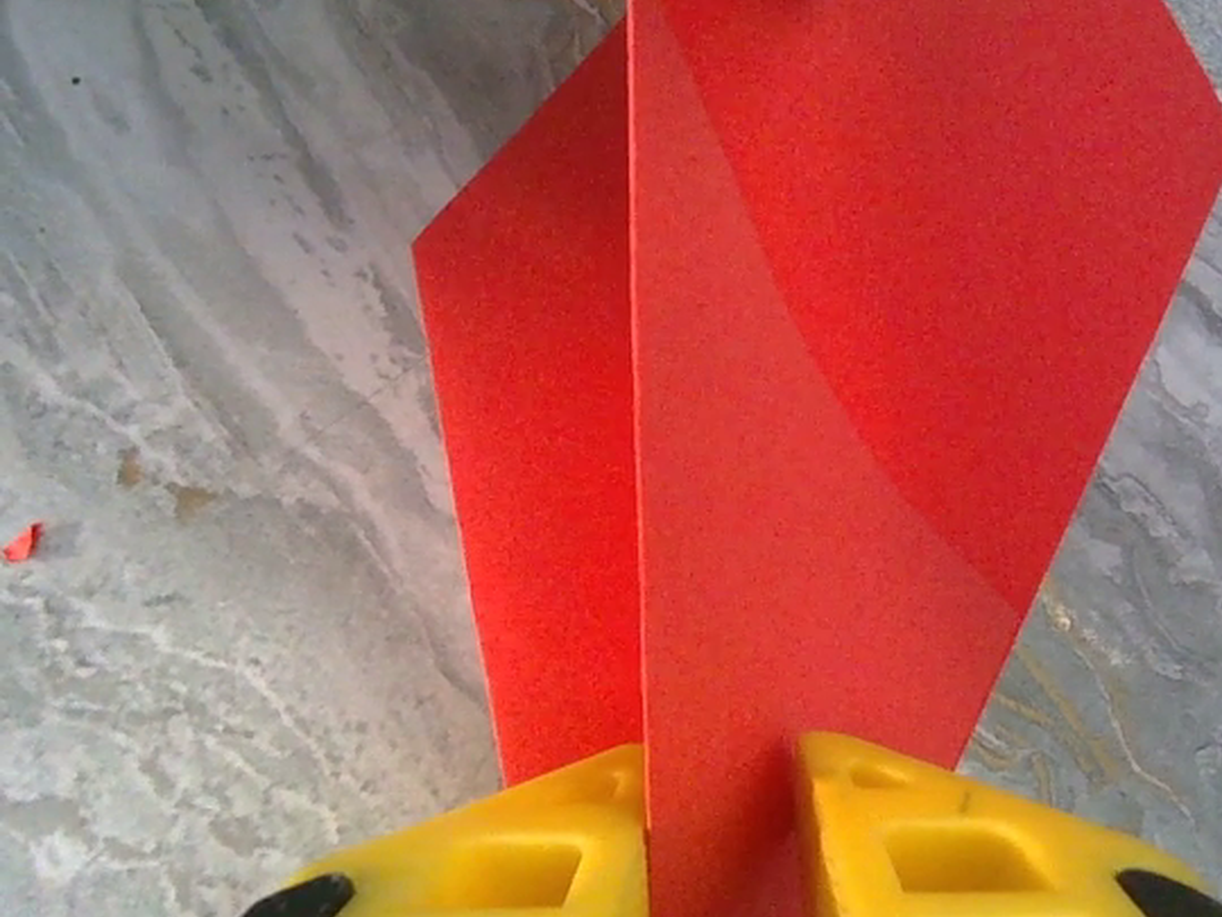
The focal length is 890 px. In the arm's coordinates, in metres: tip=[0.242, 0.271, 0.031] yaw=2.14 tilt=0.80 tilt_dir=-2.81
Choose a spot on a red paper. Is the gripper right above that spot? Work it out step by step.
Red paper: at (28, 542)
Where the gripper would land: (737, 781)
Gap right in the picture ≈ -0.077 m
Gap up in the picture ≈ 0.026 m
Picture right, in the arm's axes = (cos(yaw), sin(yaw)) = (cos(2.14), sin(2.14)) = (-0.539, 0.842)
Picture up, in the arm's axes = (-sin(yaw), cos(yaw)) = (-0.842, -0.539)
Move = gap right × picture right + gap up × picture up = -0.077 × (-0.539, 0.842) + 0.026 × (-0.842, -0.539) = (0.020, -0.079) m
Target = tip + move = (0.242, 0.271) + (0.020, -0.079) = (0.262, 0.192) m
Distance to move = √(0.020² + (-0.079)²) = 0.081 m
Lined up (within 0.02 m)? 0.081 ≥ 0.02, so no
